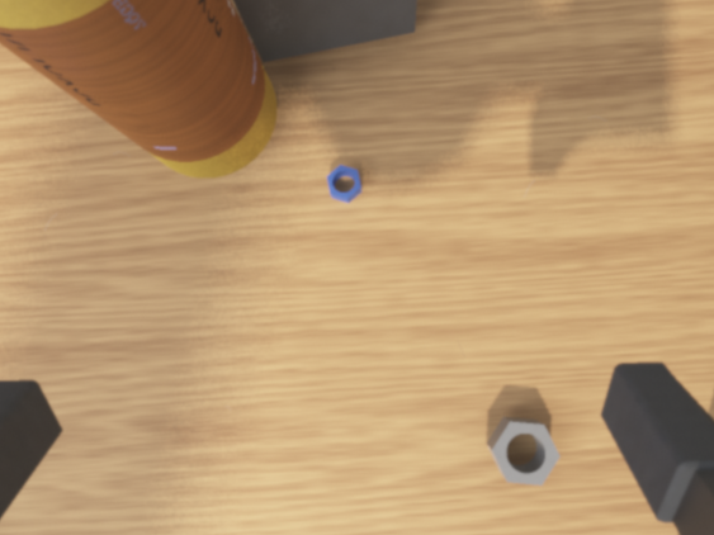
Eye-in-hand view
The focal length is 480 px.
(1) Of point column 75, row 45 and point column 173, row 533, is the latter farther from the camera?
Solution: Yes.
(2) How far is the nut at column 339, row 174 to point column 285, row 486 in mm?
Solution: I get 95 millimeters.
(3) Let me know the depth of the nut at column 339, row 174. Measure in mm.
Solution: 150 millimeters or so.
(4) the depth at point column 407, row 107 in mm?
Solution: Estimated at 154 millimeters.
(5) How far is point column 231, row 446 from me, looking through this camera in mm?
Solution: Depth: 144 millimeters.
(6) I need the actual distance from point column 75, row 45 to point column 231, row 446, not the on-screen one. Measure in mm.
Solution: Around 109 millimeters.
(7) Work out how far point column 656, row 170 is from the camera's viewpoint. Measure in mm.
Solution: Approximately 145 millimeters.
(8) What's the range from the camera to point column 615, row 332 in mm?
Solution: I'd estimate 139 millimeters.
